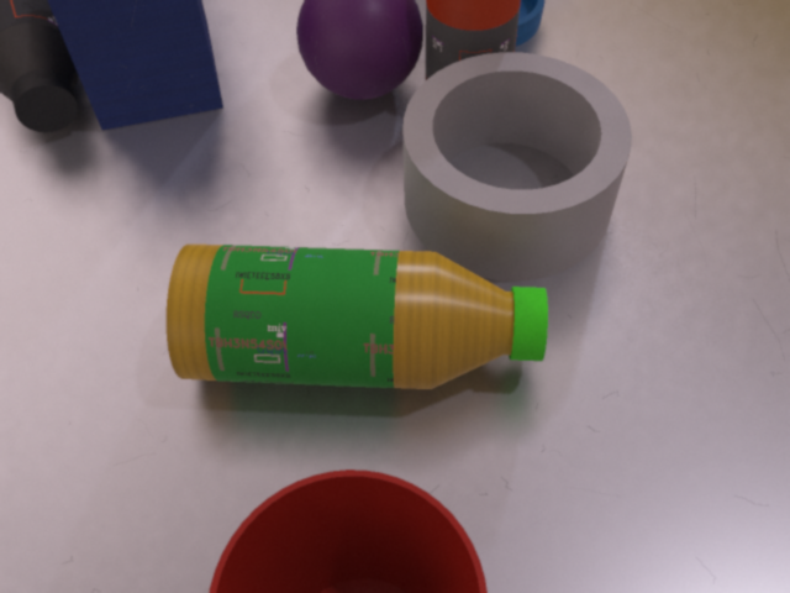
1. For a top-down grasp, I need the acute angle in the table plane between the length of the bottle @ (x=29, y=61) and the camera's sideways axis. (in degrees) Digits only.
66
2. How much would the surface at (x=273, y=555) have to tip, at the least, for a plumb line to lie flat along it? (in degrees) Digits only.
7
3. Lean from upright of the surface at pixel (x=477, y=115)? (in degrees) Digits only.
0
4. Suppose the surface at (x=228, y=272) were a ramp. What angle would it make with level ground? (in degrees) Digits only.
1
